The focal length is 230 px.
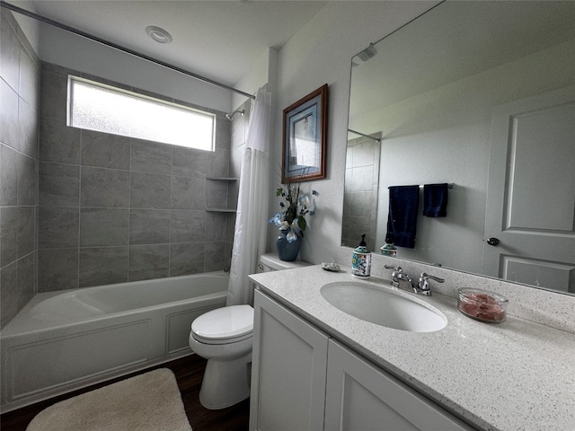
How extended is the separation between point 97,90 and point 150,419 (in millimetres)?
2540

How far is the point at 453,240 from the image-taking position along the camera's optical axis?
933mm

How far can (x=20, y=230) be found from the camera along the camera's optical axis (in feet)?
4.87

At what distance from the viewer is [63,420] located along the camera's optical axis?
3.96ft

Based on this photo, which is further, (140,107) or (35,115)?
(140,107)

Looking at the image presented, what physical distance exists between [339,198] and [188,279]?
183 cm

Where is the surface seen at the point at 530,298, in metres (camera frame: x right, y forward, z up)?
(0.78, 0.73, -0.27)

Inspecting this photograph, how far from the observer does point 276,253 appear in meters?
1.88

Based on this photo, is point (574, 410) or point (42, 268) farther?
point (42, 268)

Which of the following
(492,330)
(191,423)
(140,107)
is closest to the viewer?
(492,330)

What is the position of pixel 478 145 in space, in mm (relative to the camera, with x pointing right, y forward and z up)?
(722, 858, 263)

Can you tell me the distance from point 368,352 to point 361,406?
0.16 meters

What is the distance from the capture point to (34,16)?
1.24 meters

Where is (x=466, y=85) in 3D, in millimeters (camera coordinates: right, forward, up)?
(712, 901, 516)

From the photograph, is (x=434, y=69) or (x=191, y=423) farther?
(x=191, y=423)

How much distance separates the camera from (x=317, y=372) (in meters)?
0.70

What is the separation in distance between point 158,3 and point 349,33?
1.27m

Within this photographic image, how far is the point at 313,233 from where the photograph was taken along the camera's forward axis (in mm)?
1601

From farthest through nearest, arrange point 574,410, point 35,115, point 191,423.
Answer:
point 35,115
point 191,423
point 574,410

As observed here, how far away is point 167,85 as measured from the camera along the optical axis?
2.26 metres

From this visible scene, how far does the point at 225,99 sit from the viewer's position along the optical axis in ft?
8.48

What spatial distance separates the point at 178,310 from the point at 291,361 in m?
1.28

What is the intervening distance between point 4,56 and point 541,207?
2567 mm
